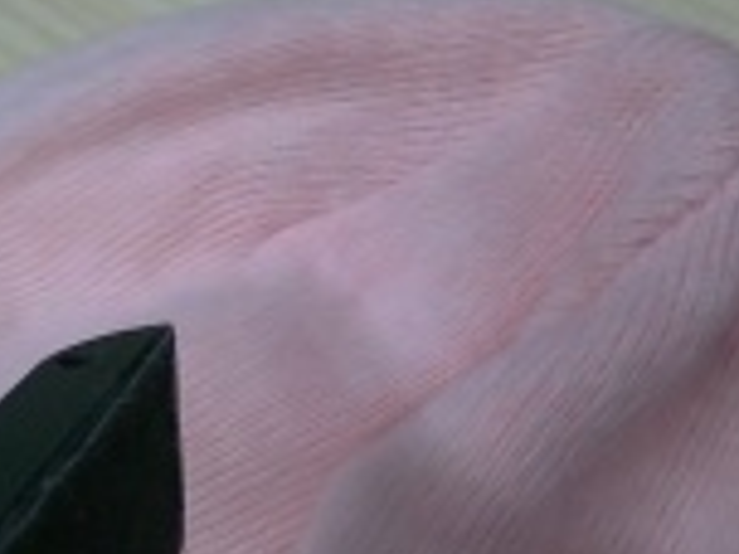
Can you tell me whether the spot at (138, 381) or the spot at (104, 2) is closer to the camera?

Looks like the spot at (138, 381).

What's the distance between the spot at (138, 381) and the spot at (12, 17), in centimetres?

Somewhere around 15.1 centimeters.

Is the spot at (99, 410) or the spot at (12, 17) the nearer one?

Should be the spot at (99, 410).

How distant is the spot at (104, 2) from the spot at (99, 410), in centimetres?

Close to 14.9 centimeters.

